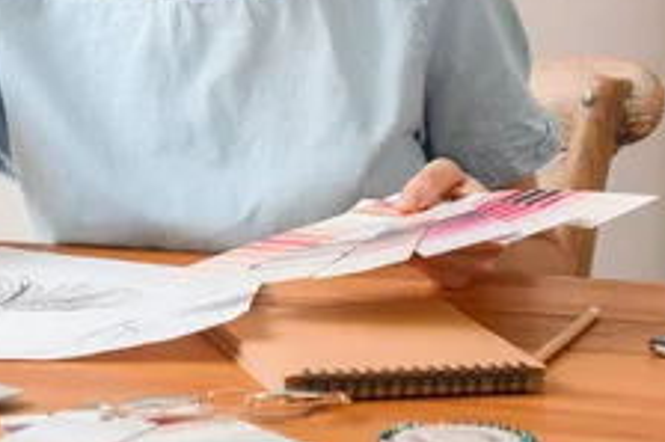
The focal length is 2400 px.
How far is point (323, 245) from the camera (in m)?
1.512
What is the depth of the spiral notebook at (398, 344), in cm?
143.9
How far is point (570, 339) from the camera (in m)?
1.503
